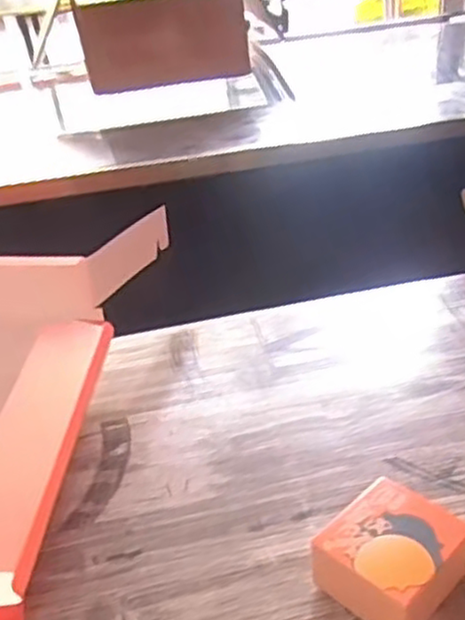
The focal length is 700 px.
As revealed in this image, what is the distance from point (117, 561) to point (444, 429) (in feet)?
1.061

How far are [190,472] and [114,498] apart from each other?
0.233 feet

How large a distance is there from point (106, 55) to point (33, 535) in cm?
107.0

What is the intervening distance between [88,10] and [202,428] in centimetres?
93.4

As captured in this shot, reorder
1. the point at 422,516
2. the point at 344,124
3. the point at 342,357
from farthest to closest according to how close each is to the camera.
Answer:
the point at 344,124 > the point at 342,357 > the point at 422,516

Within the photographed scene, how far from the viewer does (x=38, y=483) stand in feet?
1.702

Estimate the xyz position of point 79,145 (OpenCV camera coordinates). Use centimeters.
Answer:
(-29.2, -31.2, 142.7)

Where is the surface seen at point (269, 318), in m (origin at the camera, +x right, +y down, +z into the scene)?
(0.045, 0.012, 0.850)

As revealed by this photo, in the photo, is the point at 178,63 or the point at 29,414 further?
the point at 178,63

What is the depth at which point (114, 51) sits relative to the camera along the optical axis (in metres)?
1.359

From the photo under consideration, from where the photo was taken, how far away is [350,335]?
79.7 centimetres

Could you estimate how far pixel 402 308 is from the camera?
83.8 cm

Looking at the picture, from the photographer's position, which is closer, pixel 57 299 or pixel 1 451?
pixel 1 451

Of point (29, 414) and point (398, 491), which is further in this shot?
point (29, 414)

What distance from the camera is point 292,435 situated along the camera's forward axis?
669mm

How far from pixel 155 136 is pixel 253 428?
86.1 cm

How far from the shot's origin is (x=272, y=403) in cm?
71.1

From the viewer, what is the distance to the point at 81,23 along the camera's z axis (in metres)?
1.333

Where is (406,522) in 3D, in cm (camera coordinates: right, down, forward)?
(12.8, 15.7, 49.3)

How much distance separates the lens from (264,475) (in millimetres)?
631

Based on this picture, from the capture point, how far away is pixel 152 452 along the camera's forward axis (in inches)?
26.58

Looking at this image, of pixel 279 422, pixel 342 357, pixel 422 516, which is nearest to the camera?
pixel 422 516

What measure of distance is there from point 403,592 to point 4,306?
19.94 inches
